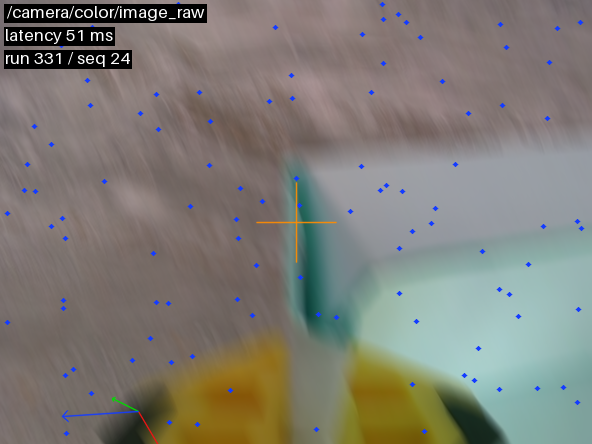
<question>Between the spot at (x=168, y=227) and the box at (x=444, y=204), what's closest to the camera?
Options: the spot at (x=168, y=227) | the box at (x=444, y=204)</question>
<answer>the box at (x=444, y=204)</answer>
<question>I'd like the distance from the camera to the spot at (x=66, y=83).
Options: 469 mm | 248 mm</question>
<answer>248 mm</answer>
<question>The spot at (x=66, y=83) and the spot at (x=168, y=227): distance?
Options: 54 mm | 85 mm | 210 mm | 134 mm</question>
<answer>134 mm</answer>
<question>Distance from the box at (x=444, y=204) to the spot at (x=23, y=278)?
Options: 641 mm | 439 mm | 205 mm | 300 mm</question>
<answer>205 mm</answer>
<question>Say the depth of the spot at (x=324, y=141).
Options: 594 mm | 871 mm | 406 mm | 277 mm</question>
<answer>277 mm</answer>
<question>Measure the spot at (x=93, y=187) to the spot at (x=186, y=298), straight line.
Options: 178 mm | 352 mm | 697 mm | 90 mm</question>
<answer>90 mm</answer>
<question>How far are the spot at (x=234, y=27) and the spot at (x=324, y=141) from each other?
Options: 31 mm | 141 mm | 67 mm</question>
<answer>141 mm</answer>
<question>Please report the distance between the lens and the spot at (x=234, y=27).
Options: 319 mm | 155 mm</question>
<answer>319 mm</answer>
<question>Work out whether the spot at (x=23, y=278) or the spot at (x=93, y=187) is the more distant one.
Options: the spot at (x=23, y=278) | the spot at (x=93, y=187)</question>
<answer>the spot at (x=93, y=187)</answer>
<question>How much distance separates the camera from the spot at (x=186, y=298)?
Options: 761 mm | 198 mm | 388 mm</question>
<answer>198 mm</answer>
